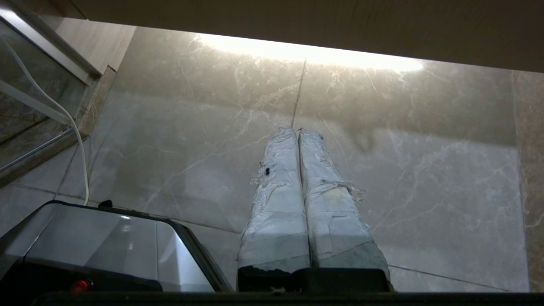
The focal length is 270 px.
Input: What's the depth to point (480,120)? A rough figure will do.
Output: roughly 699 mm
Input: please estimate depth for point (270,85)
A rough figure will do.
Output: roughly 778 mm
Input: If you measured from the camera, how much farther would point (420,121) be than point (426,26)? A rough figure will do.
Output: roughly 242 mm
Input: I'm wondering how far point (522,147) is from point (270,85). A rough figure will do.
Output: roughly 651 mm
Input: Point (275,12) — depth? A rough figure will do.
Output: roughly 510 mm
